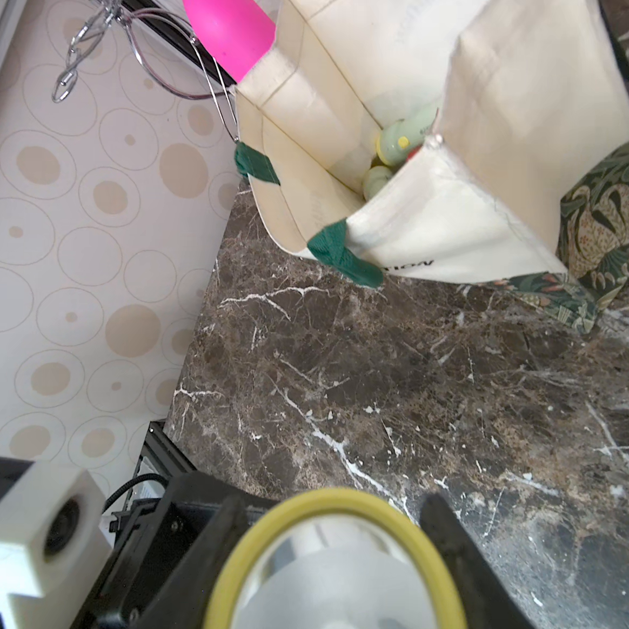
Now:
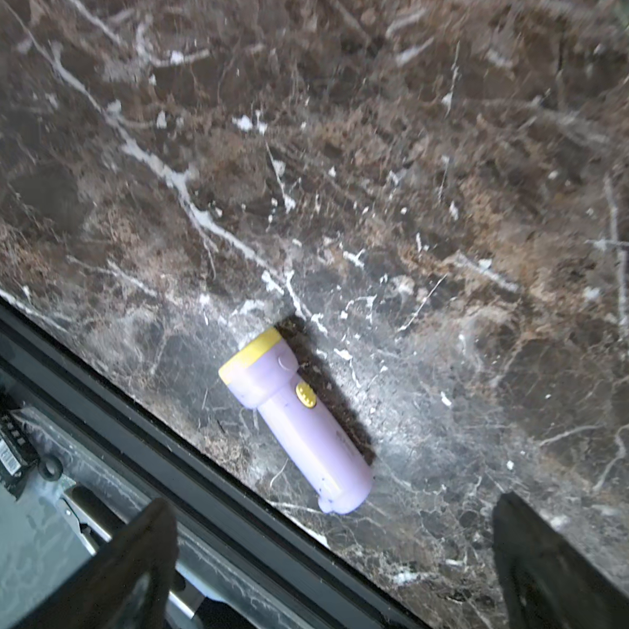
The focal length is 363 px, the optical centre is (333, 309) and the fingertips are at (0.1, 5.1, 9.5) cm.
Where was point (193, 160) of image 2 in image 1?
[346, 434]
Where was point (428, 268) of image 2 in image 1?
[490, 485]
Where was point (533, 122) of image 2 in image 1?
[524, 379]
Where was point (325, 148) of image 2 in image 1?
[411, 416]
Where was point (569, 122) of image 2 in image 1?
[547, 375]
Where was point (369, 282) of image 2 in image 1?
[454, 499]
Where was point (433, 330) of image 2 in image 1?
[508, 535]
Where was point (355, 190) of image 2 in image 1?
[432, 437]
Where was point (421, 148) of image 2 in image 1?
[464, 406]
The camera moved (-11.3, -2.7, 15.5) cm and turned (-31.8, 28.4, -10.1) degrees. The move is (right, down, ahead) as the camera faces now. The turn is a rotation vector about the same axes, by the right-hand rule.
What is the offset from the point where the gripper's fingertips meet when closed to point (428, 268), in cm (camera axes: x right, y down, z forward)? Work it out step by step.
In image 1: (490, 485)
Lens distortion: small
With the camera's turn undone = (490, 485) rotated by (31.8, -28.4, 10.1) degrees = (281, 270)
Parallax in x = 281 - 428 = -147 px
Pixels from centre = 281 - 333 = -52 px
Depth = (focal length · move right - pixels from centre · move ahead) / parallax = (363 · (-11.3) - (-52) · 15.5) / (-147) = (-4101.9 - (-806)) / (-147) = -3295.9 / (-147) = 22.4 cm
Right of the camera = (x - centre x) · depth / focal length = (428 - 333) · 22.4 / 363 = 5.9 cm
Down from the camera = (y - centre y) · depth / focal length = (268 - 309) · 22.4 / 363 = -2.5 cm
From the fingertips = (right, down, depth) - fingertips = (5.9, -2.5, 22.4) - (0.1, 5.1, 9.5) = (5.8, -7.6, 12.9) cm
Between the fingers? no
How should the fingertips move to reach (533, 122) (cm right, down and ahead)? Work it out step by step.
In image 1: (524, 379)
Lens distortion: small
With the camera's turn undone = (524, 379) rotated by (31.8, -28.4, 10.1) degrees = (333, 186)
Parallax in x = 333 - 533 = -200 px
Pixels from centre = 333 - 333 = 0 px
Depth = (focal length · move right - pixels from centre · move ahead) / parallax = (363 · (-11.3) - 0 · 15.5) / (-200) = (-4101.9 - 0) / (-200) = -4101.9 / (-200) = 20.5 cm
Right of the camera ≈ 11.3 cm
Down from the camera ≈ -9.9 cm
From the fingertips = (right, down, depth) - fingertips = (11.3, -9.9, 20.5) - (0.1, 5.1, 9.5) = (11.2, -15.0, 11.0) cm
Between the fingers? no
